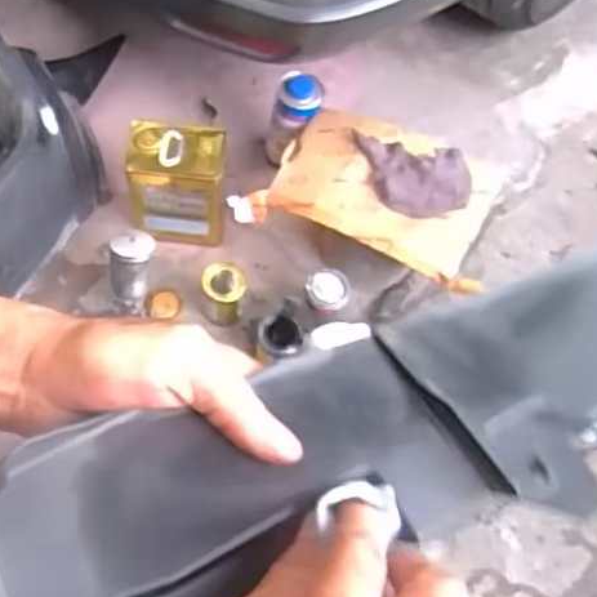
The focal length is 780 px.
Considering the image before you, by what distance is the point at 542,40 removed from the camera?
168.4cm

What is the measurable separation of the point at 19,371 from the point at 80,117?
1.122 metres

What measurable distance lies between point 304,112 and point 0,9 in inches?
29.39

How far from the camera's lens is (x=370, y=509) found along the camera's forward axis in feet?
1.093

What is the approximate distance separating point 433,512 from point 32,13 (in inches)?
60.85

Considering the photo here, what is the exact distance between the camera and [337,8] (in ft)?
3.571

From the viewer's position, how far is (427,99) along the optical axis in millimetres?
1630

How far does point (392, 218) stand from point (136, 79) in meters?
0.657

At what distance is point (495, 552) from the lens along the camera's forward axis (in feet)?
4.279

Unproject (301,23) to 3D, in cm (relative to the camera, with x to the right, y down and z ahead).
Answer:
(0.0, -39.0, 109.9)

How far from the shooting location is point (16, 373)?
33.6 centimetres

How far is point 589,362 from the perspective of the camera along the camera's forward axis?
41.5 centimetres

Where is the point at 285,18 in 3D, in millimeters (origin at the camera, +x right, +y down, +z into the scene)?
(-21, -397, 1092)

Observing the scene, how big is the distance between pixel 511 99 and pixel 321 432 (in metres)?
1.412

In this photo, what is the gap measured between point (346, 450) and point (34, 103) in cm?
107.0

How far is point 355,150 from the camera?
132.5 centimetres

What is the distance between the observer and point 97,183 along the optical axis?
1.392 m

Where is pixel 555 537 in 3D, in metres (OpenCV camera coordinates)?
(0.377, 0.358, 1.339)
